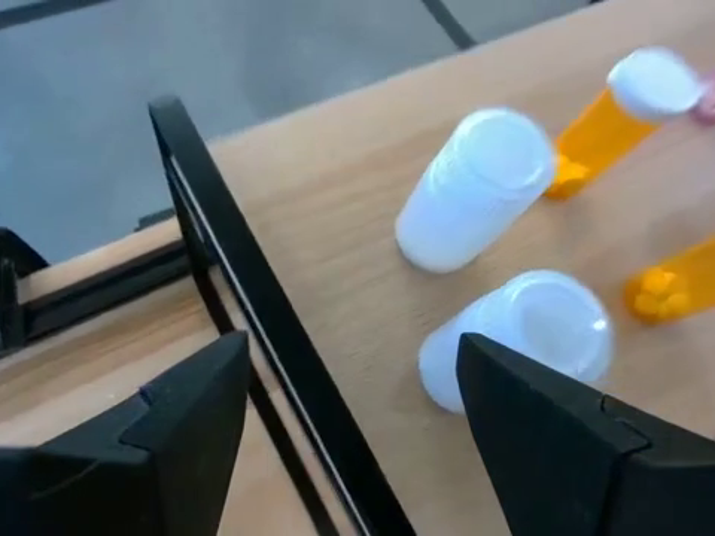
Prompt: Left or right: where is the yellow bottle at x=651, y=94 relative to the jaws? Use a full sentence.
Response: Measured against the claw, the yellow bottle at x=651, y=94 lies right.

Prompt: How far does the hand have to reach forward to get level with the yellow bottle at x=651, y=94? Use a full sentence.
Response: The approach depth from the fingertips to the yellow bottle at x=651, y=94 is about 7.2 cm.

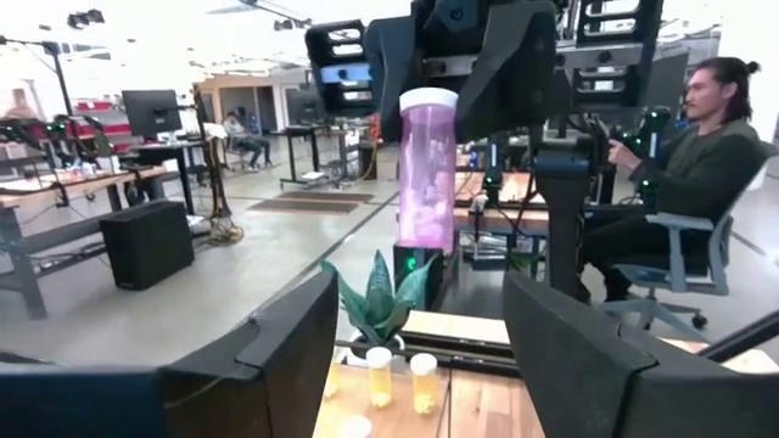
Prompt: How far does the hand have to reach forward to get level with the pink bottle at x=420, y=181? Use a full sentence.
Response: The approach depth from the fingertips to the pink bottle at x=420, y=181 is about 4.5 cm.

